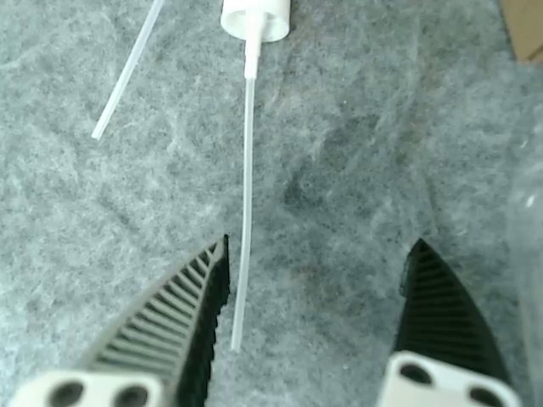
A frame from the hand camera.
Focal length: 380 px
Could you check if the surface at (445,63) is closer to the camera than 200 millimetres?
Yep.

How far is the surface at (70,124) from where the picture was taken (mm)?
Around 143 millimetres.

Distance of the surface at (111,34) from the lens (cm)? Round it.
Around 14 centimetres.

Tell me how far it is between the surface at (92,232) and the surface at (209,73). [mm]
Around 72 millimetres.

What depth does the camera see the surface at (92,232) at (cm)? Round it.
Around 14 centimetres.

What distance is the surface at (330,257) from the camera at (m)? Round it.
Around 0.13 metres.

